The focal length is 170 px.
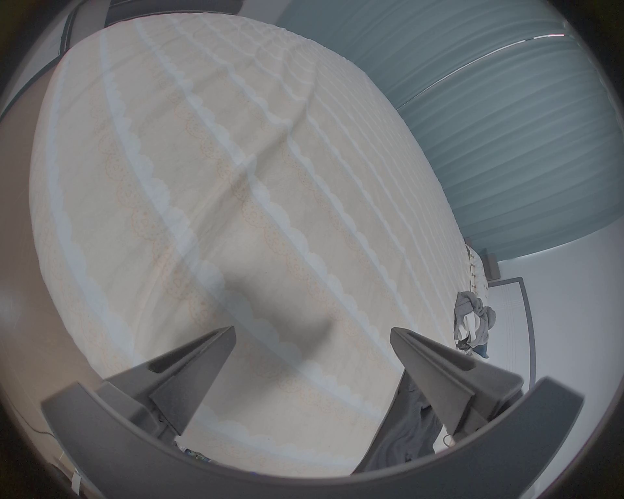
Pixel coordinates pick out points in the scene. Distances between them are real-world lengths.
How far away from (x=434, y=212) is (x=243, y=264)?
67.0 centimetres

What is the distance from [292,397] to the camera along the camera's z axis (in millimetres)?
112

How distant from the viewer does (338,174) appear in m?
0.216

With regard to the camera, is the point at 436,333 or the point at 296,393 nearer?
the point at 296,393

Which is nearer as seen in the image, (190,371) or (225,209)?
(190,371)

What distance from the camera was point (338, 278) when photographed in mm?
171

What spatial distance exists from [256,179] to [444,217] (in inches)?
33.69

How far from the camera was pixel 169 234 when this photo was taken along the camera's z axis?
0.094m

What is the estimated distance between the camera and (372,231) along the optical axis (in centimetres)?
23.0

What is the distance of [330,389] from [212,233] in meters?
0.173

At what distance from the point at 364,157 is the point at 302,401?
356 mm

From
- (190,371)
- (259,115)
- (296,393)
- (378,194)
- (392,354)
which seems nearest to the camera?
(190,371)

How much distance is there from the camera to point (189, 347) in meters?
0.059

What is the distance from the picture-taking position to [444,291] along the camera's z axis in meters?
0.408

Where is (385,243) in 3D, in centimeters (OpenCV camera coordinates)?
(11.2, -0.9, 24.3)

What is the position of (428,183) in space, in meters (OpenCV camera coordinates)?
(0.499, -0.282, 0.605)

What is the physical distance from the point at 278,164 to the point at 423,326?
367 millimetres

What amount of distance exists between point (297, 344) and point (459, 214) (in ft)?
5.879

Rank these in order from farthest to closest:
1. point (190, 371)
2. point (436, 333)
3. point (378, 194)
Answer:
1. point (436, 333)
2. point (378, 194)
3. point (190, 371)

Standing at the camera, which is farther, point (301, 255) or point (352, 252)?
point (352, 252)

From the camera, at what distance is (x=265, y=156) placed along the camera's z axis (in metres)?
0.152

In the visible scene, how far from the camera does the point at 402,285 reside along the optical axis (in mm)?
249

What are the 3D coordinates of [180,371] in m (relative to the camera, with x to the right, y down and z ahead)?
(-0.049, 0.046, 0.045)
